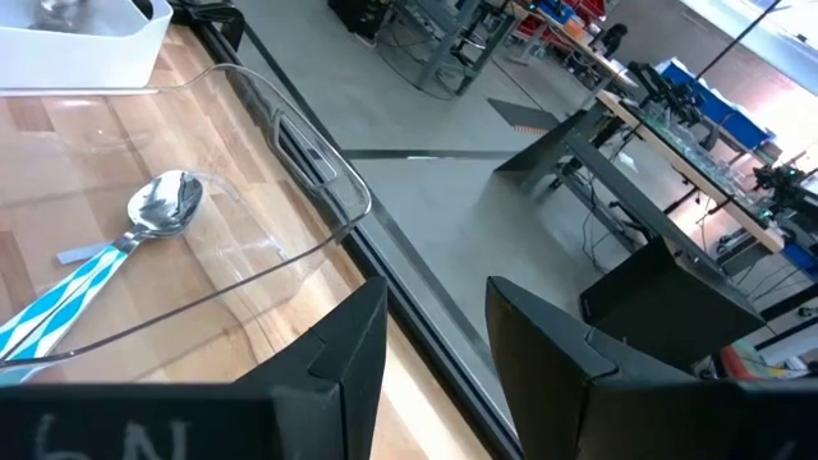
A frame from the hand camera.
### What sign is the white bin at 100,58's horizontal offset from centre if leftward counts as positive, positive or negative?
positive

### For a narrow frame that holds only half the photo, left or right, which half should go in so the spoon at 162,205 is included?
left

### Facing the lens head-on, would the spoon at 162,205 be off to your left or right?
right

